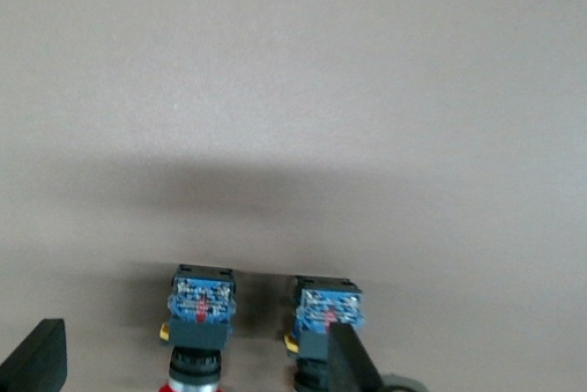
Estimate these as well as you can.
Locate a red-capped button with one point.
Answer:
195,348
